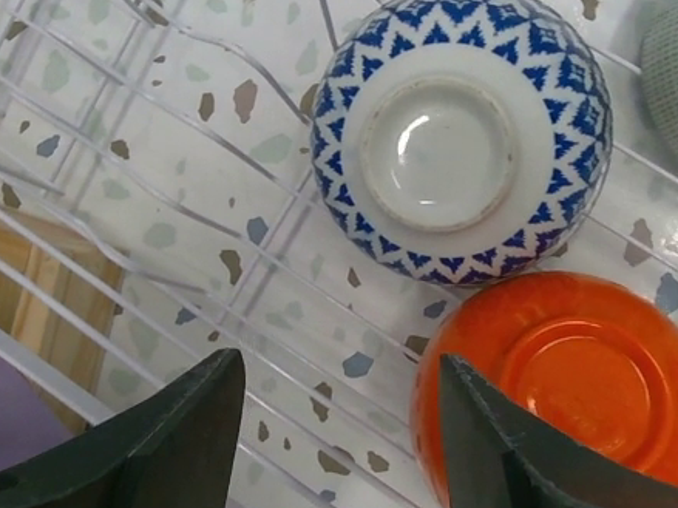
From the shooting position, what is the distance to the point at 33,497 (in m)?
0.065

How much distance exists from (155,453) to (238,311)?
0.221 meters

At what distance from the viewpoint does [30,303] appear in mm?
274

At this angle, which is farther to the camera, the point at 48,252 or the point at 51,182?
the point at 51,182

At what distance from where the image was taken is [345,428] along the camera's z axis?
0.973 feet

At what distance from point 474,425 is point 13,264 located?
0.807 feet

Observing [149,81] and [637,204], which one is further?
[149,81]

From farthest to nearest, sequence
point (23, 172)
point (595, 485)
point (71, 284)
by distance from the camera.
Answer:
point (23, 172) > point (71, 284) > point (595, 485)

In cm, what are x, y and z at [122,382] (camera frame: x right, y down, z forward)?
(-11.5, 6.8, 32.5)

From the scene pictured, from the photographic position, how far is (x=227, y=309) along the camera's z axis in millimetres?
307

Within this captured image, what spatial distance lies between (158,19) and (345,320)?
7.06 inches

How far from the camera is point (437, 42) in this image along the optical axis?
0.188 meters

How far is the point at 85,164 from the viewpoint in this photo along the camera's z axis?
1.064ft

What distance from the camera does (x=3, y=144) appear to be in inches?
13.21

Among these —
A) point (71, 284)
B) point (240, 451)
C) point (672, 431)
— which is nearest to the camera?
point (672, 431)

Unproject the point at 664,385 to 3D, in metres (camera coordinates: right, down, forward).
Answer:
(0.099, 0.040, 0.175)

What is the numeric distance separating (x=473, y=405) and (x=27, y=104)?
12.31 inches

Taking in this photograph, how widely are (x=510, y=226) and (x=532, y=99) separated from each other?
1.59 inches

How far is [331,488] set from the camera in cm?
29.9

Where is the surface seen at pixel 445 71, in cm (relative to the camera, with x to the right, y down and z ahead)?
(3.3, -5.6, 18.4)

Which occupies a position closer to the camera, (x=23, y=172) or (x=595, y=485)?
(x=595, y=485)

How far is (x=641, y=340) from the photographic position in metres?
0.181

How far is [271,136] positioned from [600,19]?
0.160 metres
